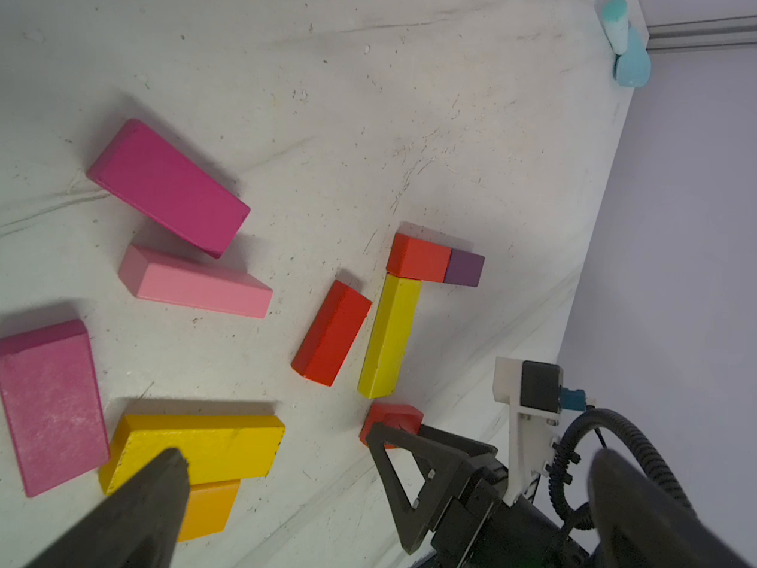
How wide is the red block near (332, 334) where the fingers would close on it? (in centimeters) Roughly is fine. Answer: That'd be about 3 cm.
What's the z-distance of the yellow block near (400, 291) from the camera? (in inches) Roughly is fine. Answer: Maybe 12 in.
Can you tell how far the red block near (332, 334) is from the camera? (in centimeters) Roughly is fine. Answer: About 26 cm.
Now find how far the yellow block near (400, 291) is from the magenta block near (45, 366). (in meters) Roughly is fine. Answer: roughly 0.20 m
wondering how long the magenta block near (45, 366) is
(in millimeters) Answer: Roughly 62 mm.
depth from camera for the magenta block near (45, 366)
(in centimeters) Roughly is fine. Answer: Somewhere near 15 cm.
